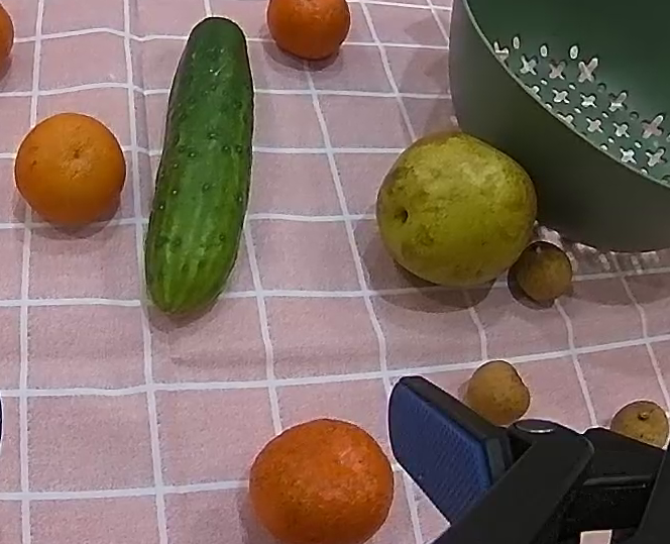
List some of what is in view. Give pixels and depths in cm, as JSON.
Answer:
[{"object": "yellow-green pear", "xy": [455, 209], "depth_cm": 27.9}, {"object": "green colander", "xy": [620, 88], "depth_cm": 43.0}, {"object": "cucumber", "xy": [203, 164], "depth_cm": 28.2}]

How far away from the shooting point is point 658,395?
1.060 feet

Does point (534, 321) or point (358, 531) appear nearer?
point (358, 531)

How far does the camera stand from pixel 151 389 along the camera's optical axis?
0.262 meters

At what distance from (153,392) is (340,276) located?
0.093 metres

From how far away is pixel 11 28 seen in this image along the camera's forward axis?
31.4 cm

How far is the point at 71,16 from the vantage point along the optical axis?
359 mm

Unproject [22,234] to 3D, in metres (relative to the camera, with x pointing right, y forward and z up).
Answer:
(-0.125, 0.281, 0.014)

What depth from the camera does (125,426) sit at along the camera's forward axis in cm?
25.3

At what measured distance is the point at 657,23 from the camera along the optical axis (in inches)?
15.99

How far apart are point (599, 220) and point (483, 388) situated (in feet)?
0.305

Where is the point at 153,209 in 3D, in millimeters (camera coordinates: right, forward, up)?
(-69, 278, 24)

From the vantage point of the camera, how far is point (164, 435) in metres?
0.255

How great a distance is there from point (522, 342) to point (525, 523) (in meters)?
0.245

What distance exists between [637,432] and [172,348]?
0.189 metres

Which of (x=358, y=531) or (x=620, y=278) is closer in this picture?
(x=358, y=531)

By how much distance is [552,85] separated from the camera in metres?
0.424

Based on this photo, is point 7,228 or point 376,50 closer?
point 7,228
